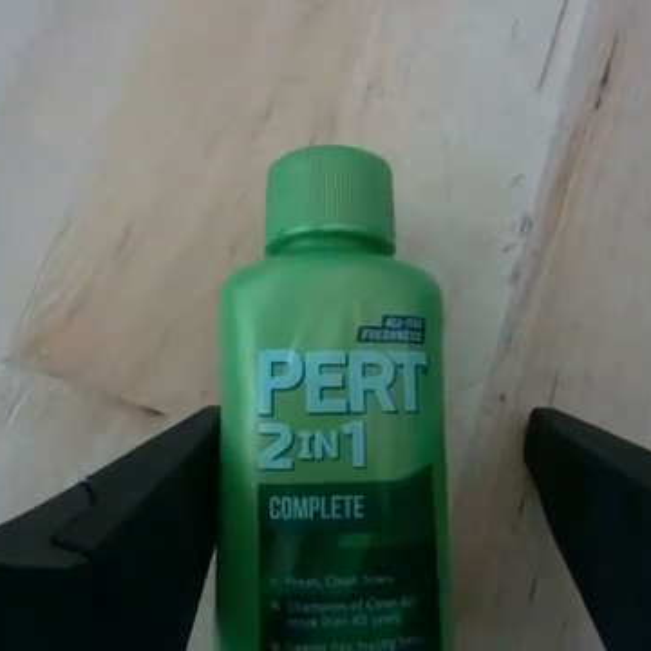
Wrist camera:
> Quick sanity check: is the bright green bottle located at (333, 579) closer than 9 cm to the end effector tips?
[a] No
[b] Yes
b
